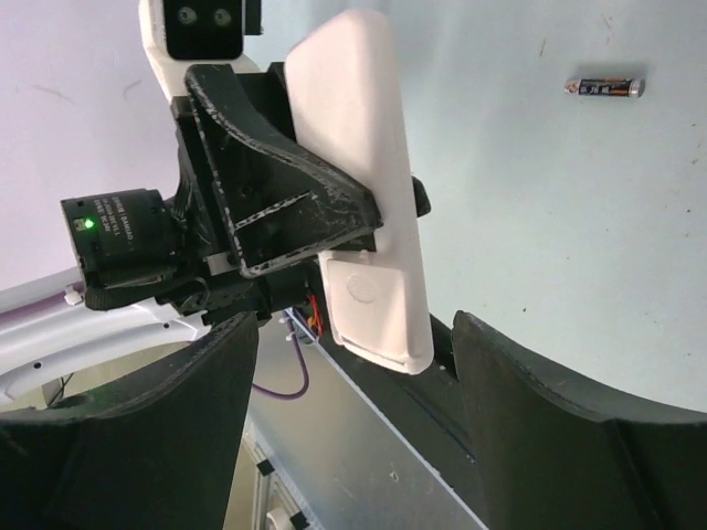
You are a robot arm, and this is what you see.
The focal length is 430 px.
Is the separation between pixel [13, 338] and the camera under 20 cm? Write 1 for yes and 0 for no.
0
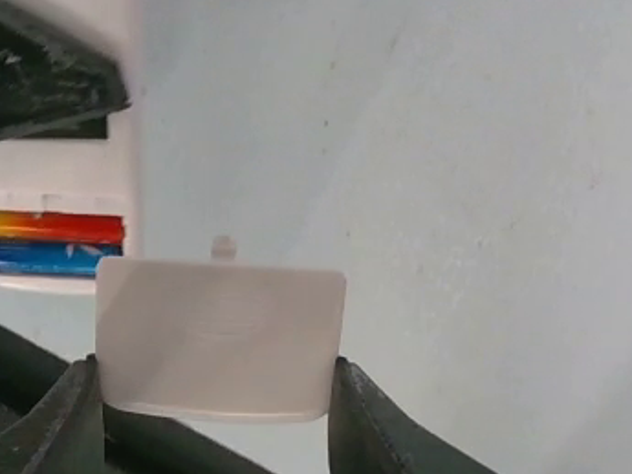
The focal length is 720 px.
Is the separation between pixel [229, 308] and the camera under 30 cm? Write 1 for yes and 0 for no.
1
